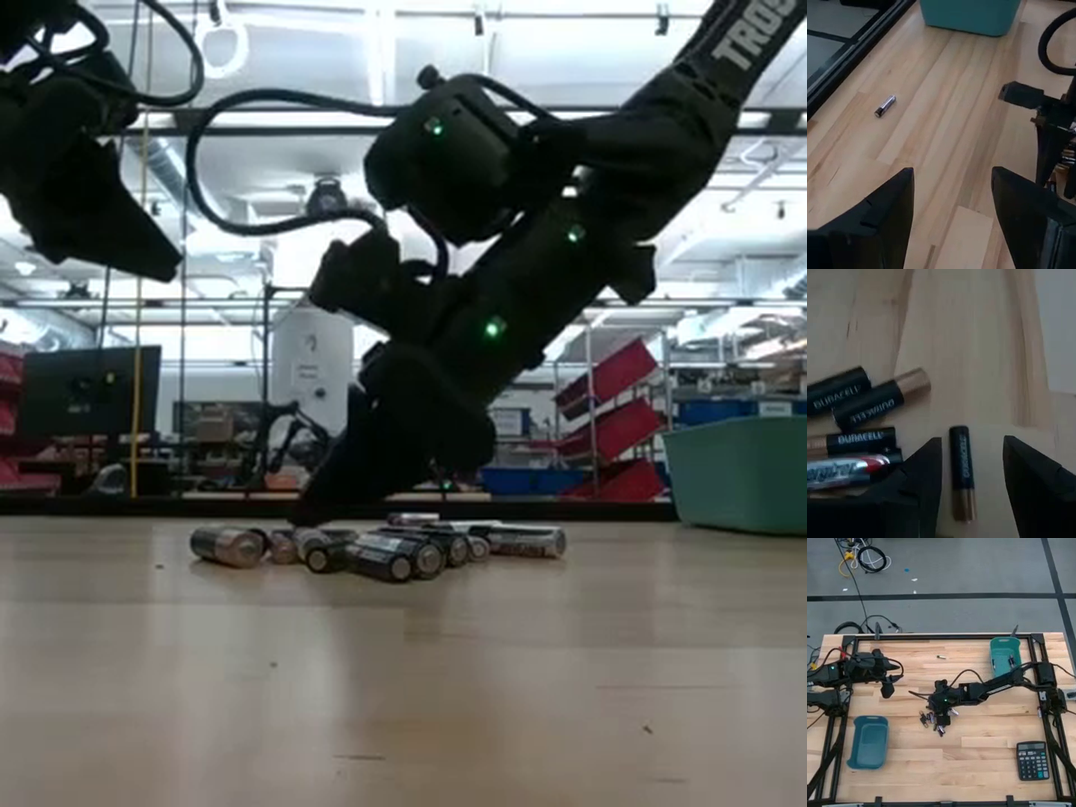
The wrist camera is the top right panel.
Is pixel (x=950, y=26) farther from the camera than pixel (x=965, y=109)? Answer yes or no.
yes
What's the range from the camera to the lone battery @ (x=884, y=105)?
about 35.9cm
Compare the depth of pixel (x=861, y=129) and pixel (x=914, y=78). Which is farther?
pixel (x=914, y=78)
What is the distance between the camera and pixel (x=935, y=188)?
about 28.9cm
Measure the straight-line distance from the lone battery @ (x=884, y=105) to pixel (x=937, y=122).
about 8.5cm
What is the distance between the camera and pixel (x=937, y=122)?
about 35.0cm
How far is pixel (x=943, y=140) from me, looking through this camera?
about 33.1cm
